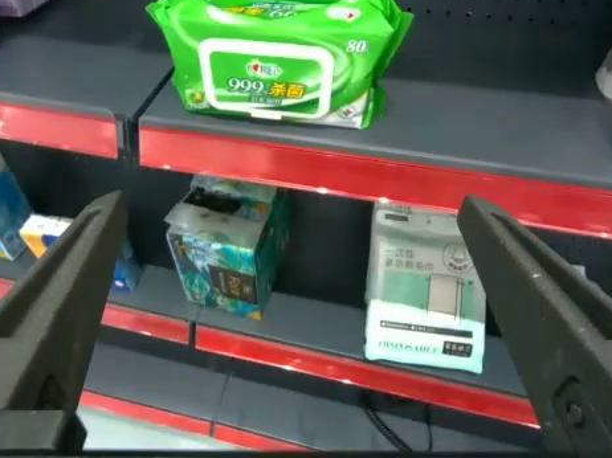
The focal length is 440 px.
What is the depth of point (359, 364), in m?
0.66
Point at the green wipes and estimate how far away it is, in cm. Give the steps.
Location: (278, 54)
Opposite edges: (169, 52), (390, 62)
Apparent size = sqrt((390 - 169)^2 + (62 - 52)^2) = 221 px
Actual size ≈ 18.8 cm
Depth = focal length * actual size / apparent size = 440 * 18.8 / 221 = 37.4 cm
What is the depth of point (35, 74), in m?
0.47
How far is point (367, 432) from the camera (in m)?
0.95
